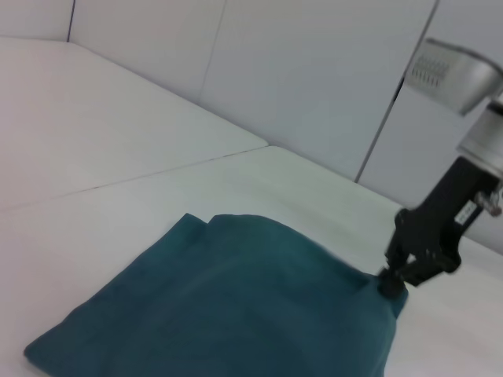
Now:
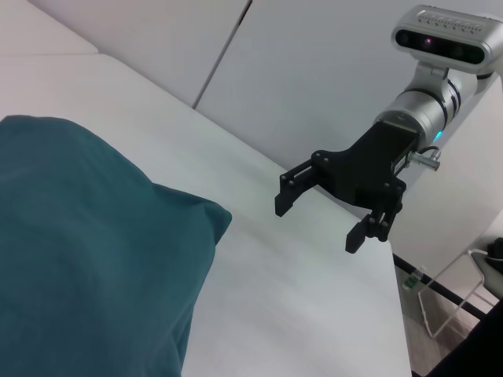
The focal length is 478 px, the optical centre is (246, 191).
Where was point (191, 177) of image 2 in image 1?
[363, 251]
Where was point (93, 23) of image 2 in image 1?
[262, 121]
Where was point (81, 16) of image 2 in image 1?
[252, 117]
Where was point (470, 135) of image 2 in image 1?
out of view
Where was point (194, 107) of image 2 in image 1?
[356, 181]
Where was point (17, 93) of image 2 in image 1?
[214, 192]
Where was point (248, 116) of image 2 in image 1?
[412, 184]
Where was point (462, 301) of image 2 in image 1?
out of view
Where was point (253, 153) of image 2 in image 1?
hidden
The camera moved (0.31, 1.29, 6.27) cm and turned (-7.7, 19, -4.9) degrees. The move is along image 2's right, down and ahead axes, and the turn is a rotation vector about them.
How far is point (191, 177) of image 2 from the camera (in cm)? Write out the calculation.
Match in image 1: (363, 251)
Lens distortion: small
Corrected for the turn = (363, 251) rotated by (7.7, -19, 4.9) degrees = (199, 188)
Shift in y = 188 - 177 = 11 px
Pixels from centre = 188 - 191 = -3 px
Depth = (focal length * move down - pixels from centre * move ahead) / shift = (478 * 1.29 - (-3) * 6.27) / 11 = (616.62 - (-18.81)) / 11 = 635.43 / 11 = 57.8 cm
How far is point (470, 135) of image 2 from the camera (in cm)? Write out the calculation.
Match in image 1: out of view, so can't triangulate
Depth by eye ≈ 177.0 cm
